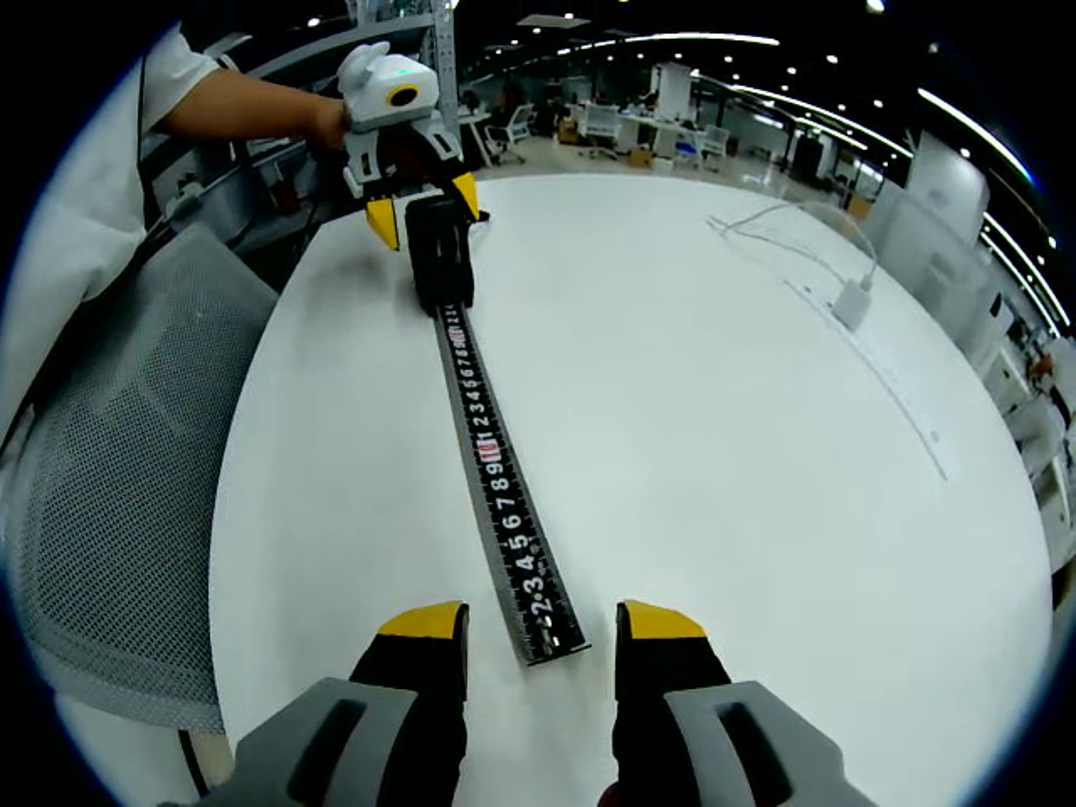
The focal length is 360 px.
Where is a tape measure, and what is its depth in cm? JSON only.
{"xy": [532, 592], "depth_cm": 13.6}
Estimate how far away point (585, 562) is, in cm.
15.0
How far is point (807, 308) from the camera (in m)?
0.28
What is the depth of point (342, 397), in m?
0.21
